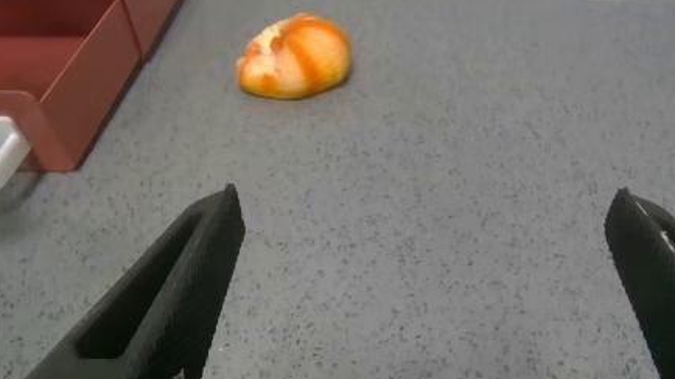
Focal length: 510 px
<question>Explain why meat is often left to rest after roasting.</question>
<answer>Resting lets the juices settle back through the meat, so less is lost when it is cut.</answer>
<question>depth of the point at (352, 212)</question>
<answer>around 13.6 inches</answer>
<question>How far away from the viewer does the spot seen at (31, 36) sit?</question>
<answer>around 20.2 inches</answer>
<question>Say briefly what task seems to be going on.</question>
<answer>Possibly picking up a bread-like object</answer>
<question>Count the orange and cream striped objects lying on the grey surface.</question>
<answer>There is one orange and cream striped object on the surface.</answer>
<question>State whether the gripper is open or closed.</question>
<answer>The gripper is open.</answer>
